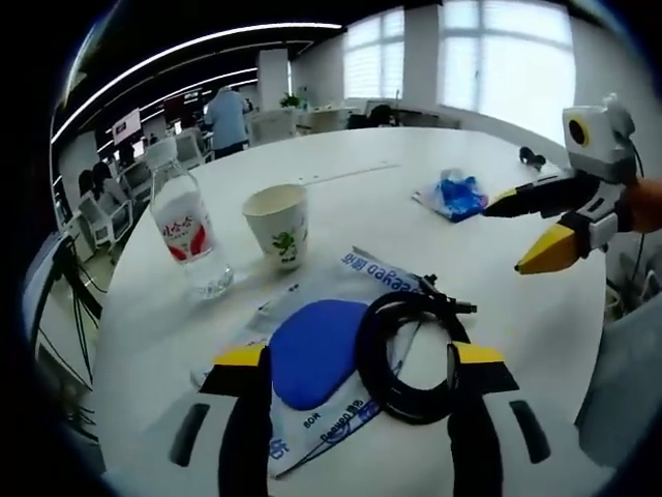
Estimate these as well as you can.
Estimate the distance that separates the spot at pixel (x=473, y=261) and the spot at pixel (x=397, y=198). Give it in m.
Answer: Roughly 0.186 meters
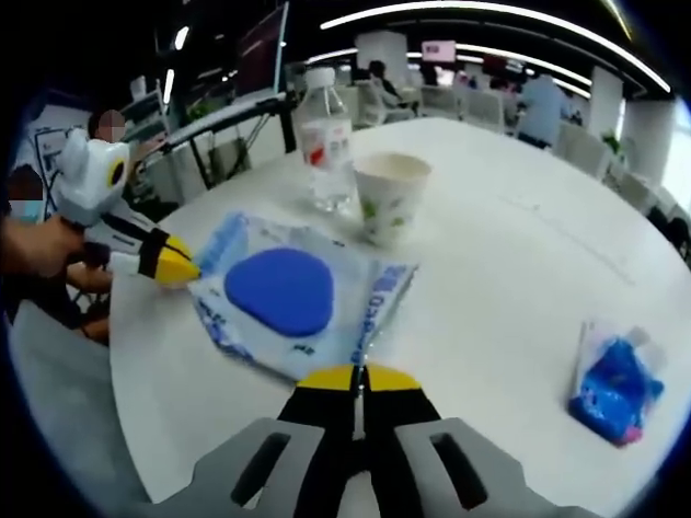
Estimate the distance that separates the spot at pixel (x=552, y=274) and the spot at pixel (x=417, y=168). Give it in m.
Answer: Roughly 0.196 meters
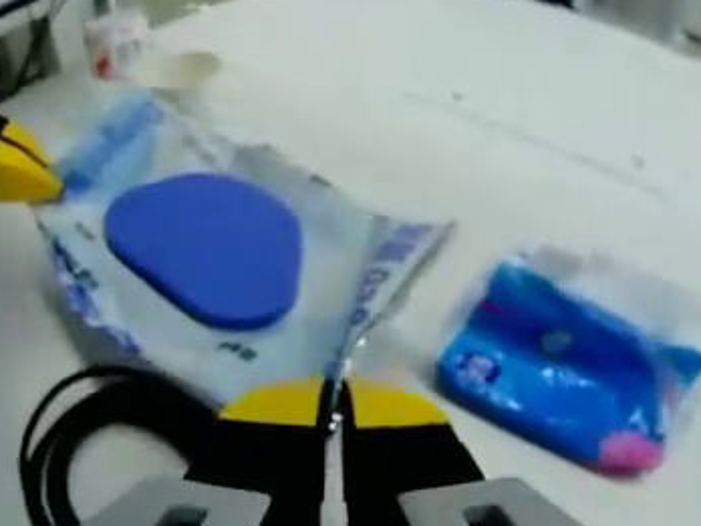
Estimate the distance that separates the spot at pixel (x=198, y=97) and the spot at pixel (x=645, y=113). Give it in m.
Answer: Roughly 0.494 meters
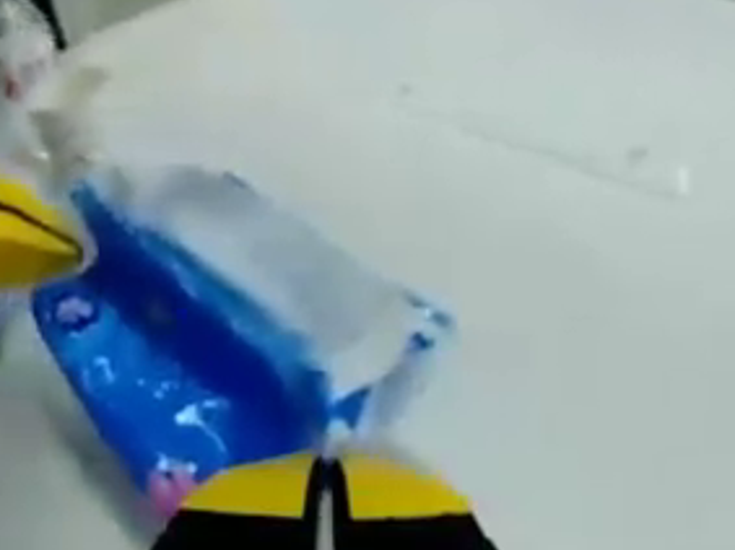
Estimate the distance that separates the spot at pixel (x=224, y=55) and the spot at pixel (x=180, y=322). Give it in m.
Answer: Roughly 0.466 meters
